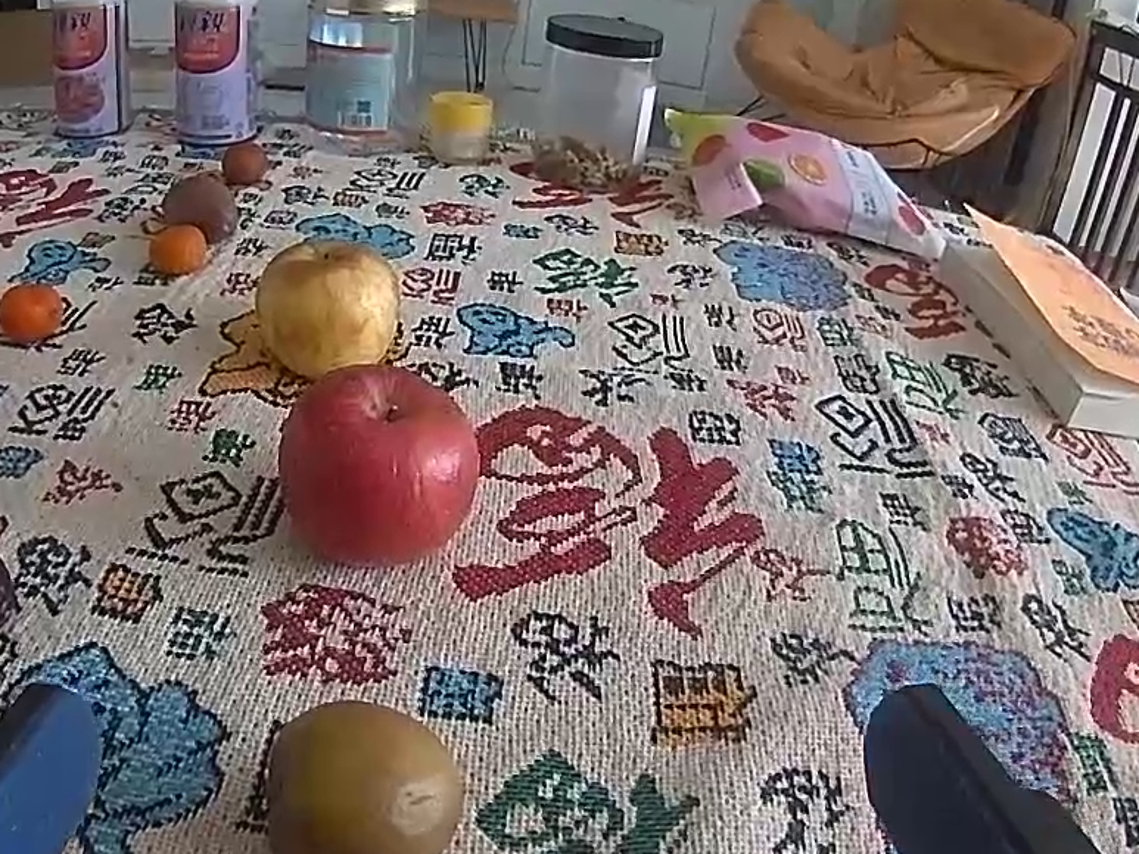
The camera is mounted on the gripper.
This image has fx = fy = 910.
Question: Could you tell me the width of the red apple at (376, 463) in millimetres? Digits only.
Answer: 63

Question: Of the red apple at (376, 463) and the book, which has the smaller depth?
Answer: red apple

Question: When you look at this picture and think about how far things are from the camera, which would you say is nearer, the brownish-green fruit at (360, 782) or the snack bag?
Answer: brownish-green fruit

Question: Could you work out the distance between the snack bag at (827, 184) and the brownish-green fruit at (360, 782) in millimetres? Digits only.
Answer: 541

